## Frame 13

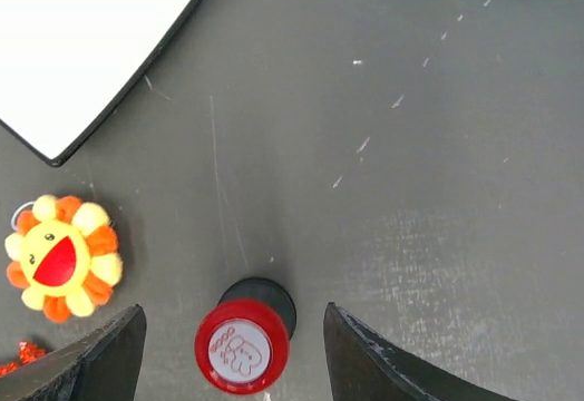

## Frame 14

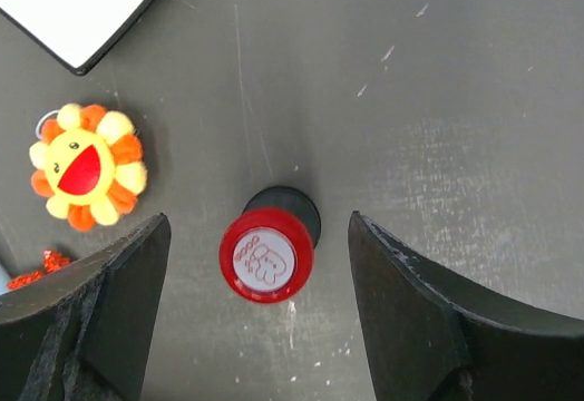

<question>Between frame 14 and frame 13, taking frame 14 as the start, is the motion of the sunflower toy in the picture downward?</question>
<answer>yes</answer>
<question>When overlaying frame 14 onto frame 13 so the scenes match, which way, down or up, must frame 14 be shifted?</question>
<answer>down</answer>
